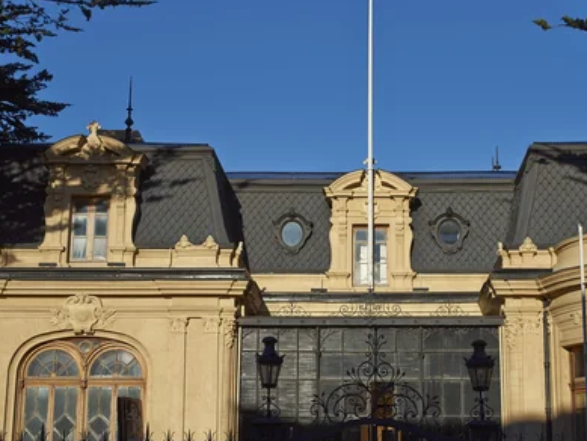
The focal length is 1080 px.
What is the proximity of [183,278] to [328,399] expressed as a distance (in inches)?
157

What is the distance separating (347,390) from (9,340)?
7094 millimetres

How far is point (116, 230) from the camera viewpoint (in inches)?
926

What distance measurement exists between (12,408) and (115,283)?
10.8ft

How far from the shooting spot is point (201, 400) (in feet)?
71.5

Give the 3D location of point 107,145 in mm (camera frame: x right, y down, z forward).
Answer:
(-4027, -1620, 23751)

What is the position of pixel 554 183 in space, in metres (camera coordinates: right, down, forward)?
(5.90, -0.84, 24.13)

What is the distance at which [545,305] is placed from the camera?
22357 mm

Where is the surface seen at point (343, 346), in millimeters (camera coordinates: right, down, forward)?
(1063, 2693, 22957)

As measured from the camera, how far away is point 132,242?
23.4 m

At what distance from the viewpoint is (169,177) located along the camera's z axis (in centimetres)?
2468

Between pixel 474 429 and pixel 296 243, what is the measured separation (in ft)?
41.1

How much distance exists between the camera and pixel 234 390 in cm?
2251

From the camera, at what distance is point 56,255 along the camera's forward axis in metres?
23.2

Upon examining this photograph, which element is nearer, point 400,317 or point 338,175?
point 400,317

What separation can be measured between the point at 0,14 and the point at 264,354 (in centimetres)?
929

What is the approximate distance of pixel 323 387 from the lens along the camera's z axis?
22.8 metres

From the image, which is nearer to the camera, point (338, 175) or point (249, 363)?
point (249, 363)

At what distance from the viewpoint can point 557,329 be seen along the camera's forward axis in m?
21.9

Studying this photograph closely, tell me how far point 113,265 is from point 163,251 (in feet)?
3.56
